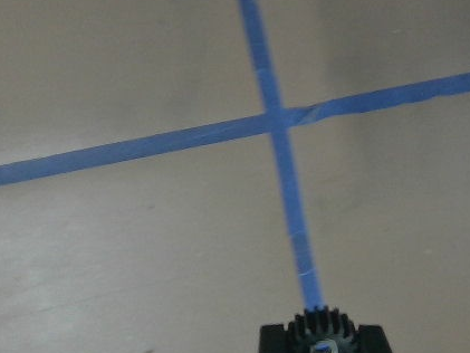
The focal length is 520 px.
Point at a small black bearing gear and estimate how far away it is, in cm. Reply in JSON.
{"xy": [323, 346], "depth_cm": 14.1}
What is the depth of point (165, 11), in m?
0.26
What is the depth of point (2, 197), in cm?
26.2
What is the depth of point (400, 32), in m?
0.27
